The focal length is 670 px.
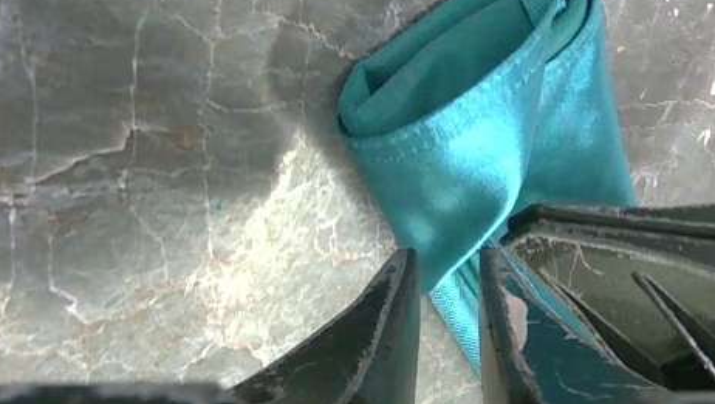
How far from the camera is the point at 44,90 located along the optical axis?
12.0 centimetres

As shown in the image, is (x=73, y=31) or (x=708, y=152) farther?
(x=708, y=152)

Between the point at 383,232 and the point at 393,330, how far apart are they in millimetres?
88

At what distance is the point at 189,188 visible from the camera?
0.473 ft

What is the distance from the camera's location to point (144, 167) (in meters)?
0.137

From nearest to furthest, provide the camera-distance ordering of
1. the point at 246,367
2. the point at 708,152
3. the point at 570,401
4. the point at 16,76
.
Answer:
1. the point at 570,401
2. the point at 16,76
3. the point at 246,367
4. the point at 708,152

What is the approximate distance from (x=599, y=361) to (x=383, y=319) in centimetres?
3.3

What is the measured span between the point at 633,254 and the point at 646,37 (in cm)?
9.6

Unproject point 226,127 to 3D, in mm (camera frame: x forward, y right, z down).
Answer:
(143, -26, -15)

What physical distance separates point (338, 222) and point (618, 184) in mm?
94

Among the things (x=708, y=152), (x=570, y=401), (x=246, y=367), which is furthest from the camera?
(x=708, y=152)

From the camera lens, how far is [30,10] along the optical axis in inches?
4.48

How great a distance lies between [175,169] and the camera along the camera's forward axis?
14.1cm

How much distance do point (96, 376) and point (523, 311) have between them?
0.313 feet

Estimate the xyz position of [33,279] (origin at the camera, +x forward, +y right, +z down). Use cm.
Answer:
(13.3, -5.9, 1.4)

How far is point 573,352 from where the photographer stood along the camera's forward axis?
0.086m

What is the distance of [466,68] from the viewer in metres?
0.157

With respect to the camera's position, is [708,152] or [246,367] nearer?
[246,367]

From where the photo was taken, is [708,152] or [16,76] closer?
[16,76]

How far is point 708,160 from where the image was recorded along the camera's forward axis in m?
0.302

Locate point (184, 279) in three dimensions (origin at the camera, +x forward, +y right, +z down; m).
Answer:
(0.153, -0.037, 0.017)

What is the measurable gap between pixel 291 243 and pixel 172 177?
1.45 inches

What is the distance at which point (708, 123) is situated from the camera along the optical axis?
0.937 ft
